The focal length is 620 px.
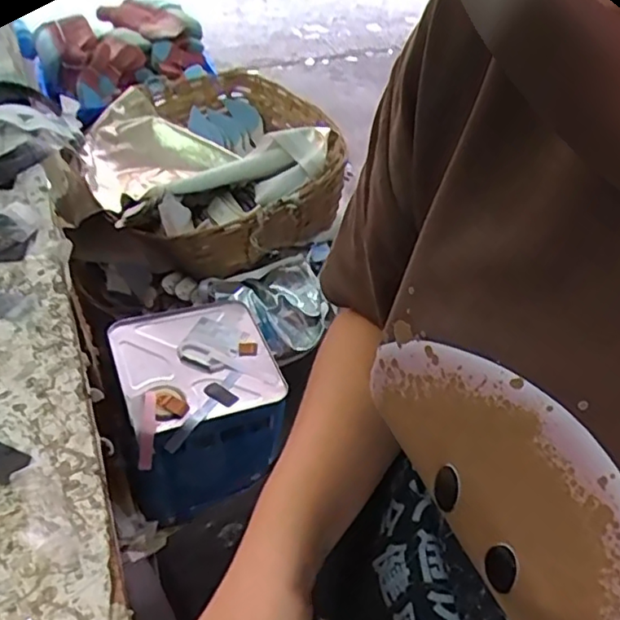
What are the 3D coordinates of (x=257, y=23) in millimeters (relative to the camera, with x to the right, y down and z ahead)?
(-217, -1176, 2539)

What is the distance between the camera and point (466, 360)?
0.837 feet

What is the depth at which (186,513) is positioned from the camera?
1.123m

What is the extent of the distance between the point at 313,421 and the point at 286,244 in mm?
943

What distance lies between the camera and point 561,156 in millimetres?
225

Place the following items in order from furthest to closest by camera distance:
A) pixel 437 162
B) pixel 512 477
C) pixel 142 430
pixel 142 430 → pixel 437 162 → pixel 512 477

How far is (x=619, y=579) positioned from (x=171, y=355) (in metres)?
0.916

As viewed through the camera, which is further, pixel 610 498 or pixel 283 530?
pixel 283 530

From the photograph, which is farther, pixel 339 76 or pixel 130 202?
pixel 339 76

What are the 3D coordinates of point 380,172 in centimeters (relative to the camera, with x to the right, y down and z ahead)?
(3.7, -7.3, 32.8)

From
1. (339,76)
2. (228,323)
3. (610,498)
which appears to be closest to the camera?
(610,498)

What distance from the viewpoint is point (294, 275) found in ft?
4.220

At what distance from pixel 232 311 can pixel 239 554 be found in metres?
0.850

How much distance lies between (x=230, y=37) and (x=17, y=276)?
200.5cm

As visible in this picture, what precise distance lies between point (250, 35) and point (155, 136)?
47.06 inches

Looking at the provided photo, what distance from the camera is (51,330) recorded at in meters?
0.521

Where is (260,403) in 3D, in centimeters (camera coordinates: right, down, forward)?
(-8.1, 15.3, 101.1)

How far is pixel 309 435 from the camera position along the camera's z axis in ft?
1.237

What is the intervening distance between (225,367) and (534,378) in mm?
851

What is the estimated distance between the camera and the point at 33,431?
448 mm

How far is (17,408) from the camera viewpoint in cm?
46.4

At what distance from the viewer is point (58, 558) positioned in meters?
0.382

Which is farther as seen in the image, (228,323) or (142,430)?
(228,323)
